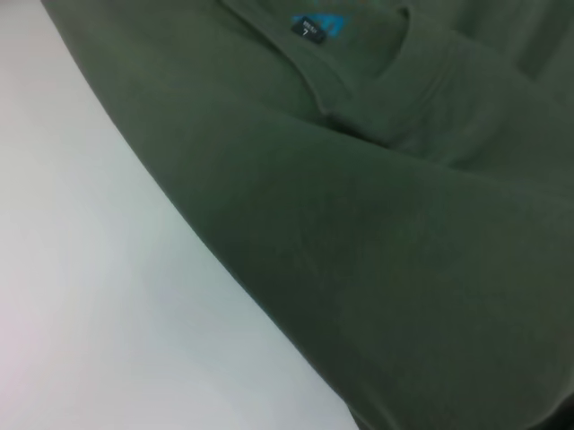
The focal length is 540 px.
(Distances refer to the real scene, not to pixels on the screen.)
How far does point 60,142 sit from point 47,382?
0.133 metres

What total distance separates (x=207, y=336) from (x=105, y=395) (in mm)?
45

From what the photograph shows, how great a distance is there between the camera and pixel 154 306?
237 millimetres

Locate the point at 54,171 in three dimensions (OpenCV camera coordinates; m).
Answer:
(-0.125, -0.024, 0.288)

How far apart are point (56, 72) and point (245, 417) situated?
0.235 metres

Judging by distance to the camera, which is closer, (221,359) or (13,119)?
(221,359)

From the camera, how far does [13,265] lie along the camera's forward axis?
0.257 meters

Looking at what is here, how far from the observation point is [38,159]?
11.53 inches

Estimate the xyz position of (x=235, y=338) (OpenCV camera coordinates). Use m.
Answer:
(-0.023, 0.050, 0.226)

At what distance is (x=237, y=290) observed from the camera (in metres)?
0.238

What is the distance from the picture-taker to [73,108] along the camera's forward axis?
1.013 ft

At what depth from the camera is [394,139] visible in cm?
27.0

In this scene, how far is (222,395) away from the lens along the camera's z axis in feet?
0.702

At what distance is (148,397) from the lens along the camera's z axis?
21.7 cm

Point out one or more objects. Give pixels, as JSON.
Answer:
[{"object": "shirt", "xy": [403, 252]}, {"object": "label", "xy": [313, 27]}]

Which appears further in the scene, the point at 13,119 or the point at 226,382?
the point at 13,119

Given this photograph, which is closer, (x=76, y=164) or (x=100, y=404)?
(x=100, y=404)

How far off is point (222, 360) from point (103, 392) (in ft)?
0.160
